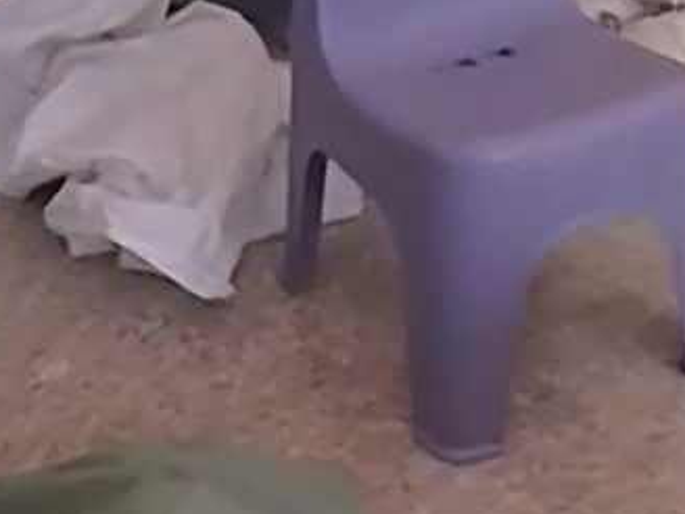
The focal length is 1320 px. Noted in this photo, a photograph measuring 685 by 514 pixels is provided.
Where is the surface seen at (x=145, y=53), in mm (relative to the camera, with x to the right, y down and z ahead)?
(-238, -246, 1584)

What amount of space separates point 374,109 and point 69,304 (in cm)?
39.7

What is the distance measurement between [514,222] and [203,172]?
321 mm

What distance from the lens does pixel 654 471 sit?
125.2 cm

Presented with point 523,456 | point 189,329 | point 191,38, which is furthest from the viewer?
point 191,38

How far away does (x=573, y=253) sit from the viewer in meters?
1.368

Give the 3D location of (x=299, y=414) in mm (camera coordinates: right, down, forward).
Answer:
(-42, 154, 1310)

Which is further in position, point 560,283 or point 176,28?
point 176,28

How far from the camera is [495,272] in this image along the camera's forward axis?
1.236 meters

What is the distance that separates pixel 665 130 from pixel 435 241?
234mm

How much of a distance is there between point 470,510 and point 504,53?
434 mm

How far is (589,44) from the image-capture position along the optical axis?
1291 millimetres

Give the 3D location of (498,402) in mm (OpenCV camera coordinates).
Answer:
(146, 136, 1260)

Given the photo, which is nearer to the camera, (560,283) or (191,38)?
(560,283)

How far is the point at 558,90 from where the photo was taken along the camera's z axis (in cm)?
129.6

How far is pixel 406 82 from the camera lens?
49.97 inches

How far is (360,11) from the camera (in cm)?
124.4

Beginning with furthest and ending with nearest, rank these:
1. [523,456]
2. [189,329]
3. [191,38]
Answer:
[191,38], [189,329], [523,456]

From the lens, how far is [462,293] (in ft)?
4.058

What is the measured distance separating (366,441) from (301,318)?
0.174 m

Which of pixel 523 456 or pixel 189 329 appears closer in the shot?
pixel 523 456

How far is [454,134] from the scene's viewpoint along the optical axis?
1.294m

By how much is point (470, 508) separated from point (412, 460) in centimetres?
6.9
